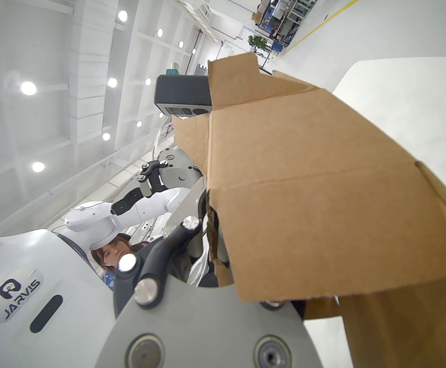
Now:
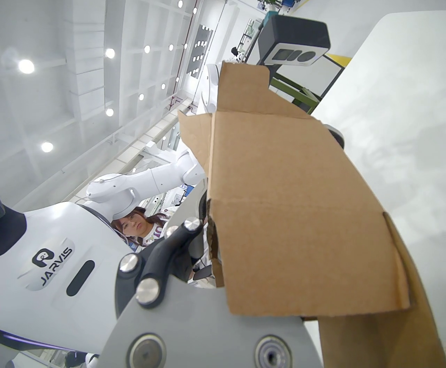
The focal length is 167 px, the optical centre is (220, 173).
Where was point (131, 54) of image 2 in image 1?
[132, 85]
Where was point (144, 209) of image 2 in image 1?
[129, 237]
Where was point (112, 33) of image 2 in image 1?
[115, 65]
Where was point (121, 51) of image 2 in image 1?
[123, 82]
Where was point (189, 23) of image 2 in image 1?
[188, 61]
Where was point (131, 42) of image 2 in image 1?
[133, 74]
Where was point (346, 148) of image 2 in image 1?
hidden
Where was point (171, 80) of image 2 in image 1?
hidden
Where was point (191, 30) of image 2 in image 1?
[189, 68]
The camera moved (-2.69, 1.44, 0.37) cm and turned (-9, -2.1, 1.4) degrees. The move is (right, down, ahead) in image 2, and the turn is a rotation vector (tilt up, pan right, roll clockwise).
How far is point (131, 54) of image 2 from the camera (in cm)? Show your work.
Same point in image 1: (132, 85)
Lens distortion: too large to triangulate
Depth ≈ 426.5 cm
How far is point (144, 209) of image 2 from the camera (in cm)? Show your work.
Same point in image 1: (129, 237)
Lens distortion: small
Corrected for the turn = (129, 237) rotated by (9, 2.1, -1.4) degrees = (142, 209)
Disparity in x = 142 - 144 = -2 px, too small to triangulate
Depth ≈ 103.1 cm
